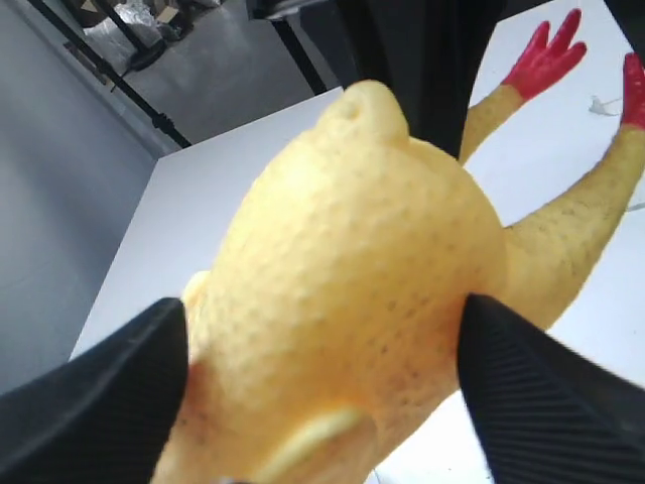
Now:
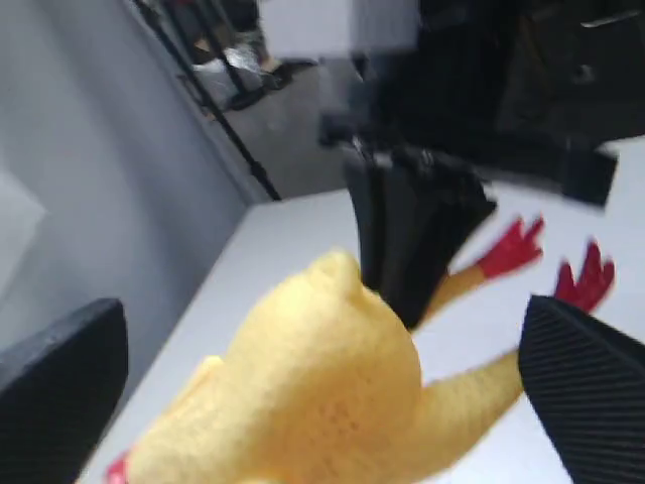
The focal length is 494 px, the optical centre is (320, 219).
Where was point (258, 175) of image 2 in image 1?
[163, 127]
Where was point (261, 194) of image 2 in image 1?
[171, 145]
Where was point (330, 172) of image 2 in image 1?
[250, 119]
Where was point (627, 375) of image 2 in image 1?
on the gripper
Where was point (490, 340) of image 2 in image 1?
hidden
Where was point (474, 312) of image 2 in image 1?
hidden
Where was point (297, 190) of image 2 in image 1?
hidden
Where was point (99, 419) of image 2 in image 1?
on the gripper
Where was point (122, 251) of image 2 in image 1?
[17, 233]
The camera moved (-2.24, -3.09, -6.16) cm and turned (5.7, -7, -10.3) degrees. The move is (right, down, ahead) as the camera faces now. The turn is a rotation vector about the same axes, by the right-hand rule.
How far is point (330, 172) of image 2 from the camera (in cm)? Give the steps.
Match in image 1: (250, 119)
Lens distortion: small
With the camera's turn undone = (250, 119) rotated by (-5.7, 7, 10.3) degrees = (325, 164)
Shift in y = 164 − 172 = -8 px, too small to triangulate
Depth by eye ≈ 234.9 cm
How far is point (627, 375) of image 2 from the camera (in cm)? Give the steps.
Match in image 1: it moves with the camera, so can't triangulate
Depth by eye ≈ 7.7 cm
